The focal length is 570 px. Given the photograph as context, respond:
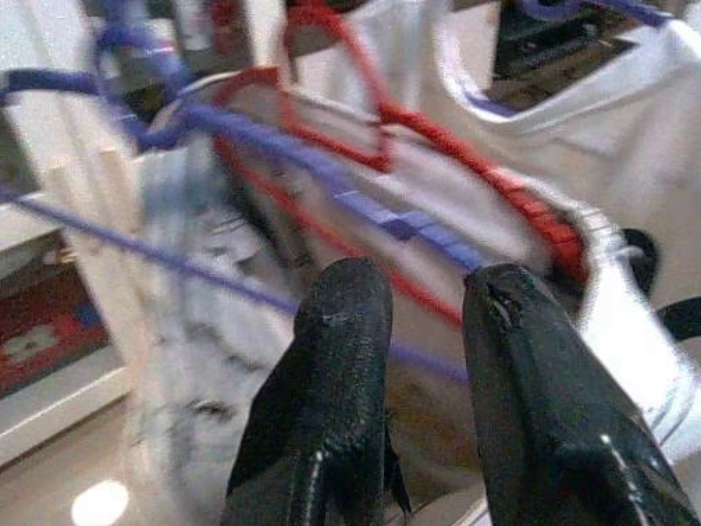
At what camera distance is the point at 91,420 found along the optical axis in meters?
1.070

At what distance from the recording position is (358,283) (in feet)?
0.285

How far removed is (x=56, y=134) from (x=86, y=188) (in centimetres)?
8.8

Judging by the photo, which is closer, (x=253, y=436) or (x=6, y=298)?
(x=253, y=436)

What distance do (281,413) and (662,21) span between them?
0.306 metres

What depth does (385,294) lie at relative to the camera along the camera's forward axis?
3.50 inches

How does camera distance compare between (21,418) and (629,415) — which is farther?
(21,418)

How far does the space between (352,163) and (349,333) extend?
0.618ft

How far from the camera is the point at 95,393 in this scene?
102.2 cm

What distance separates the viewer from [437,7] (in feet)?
1.126

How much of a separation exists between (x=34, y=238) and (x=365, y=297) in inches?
34.90

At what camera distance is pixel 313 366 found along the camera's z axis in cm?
7.0

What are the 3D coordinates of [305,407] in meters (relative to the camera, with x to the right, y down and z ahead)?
(-0.005, 0.016, 0.065)

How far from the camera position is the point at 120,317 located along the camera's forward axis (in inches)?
38.09

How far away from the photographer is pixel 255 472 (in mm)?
64

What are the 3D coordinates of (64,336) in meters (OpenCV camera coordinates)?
(-0.512, 0.130, 1.049)

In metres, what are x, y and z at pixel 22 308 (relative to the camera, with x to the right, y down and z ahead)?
(-0.547, 0.075, 0.979)

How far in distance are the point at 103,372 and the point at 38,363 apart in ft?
0.383

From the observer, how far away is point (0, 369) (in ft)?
3.325

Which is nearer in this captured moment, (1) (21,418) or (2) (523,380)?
(2) (523,380)
